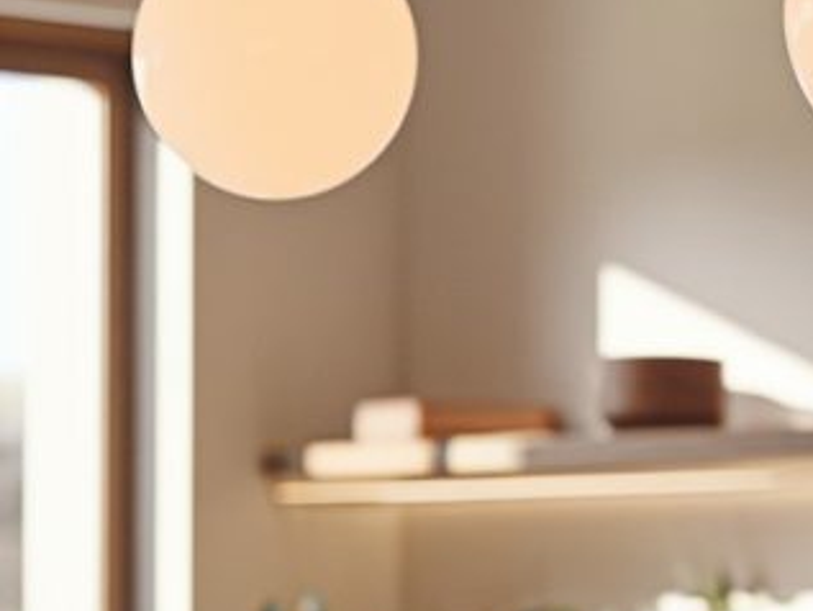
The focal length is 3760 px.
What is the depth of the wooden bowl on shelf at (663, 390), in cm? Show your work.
Endpoints: (600, 394), (726, 394)
Real size ≈ 17.7 cm
Size in the image = 726 - 600 = 126 px
Distance = focal length · real size / size in the image = 3760 · 17.7 / 126 = 528.2 cm
